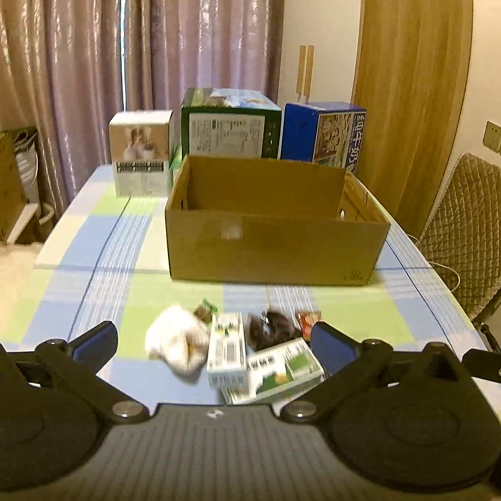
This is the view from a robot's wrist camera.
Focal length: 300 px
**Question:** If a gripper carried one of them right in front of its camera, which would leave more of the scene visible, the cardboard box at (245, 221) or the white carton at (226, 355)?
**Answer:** the white carton

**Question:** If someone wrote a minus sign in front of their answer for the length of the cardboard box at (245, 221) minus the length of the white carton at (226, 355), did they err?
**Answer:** yes

